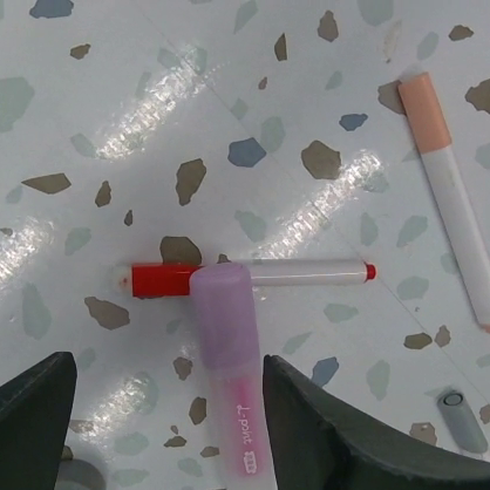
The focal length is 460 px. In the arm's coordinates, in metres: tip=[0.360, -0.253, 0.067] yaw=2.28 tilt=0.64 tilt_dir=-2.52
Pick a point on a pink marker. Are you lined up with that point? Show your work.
Pink marker: pixel (220, 287)
Going straight down, the gripper lands at: (163, 315)
Error right in the image: about 0.021 m
Error up in the image: about 0.019 m
Image right, in the arm's axes = (cos(yaw), sin(yaw)) = (cos(2.28), sin(2.28)) = (-0.651, 0.759)
Image up, in the arm's axes = (-sin(yaw), cos(yaw)) = (-0.759, -0.651)
Move = error right * image right + error up * image up = 0.021 * (-0.651, 0.759) + 0.019 * (-0.759, -0.651) = (-0.028, 0.004) m
Target = tip + move = (0.360, -0.253) + (-0.028, 0.004) = (0.332, -0.249) m
Distance to move = sqrt((-0.028)^2 + 0.004^2) = 0.028 m
Lined up (within 0.02 m)? 0.028 >= 0.02, so no
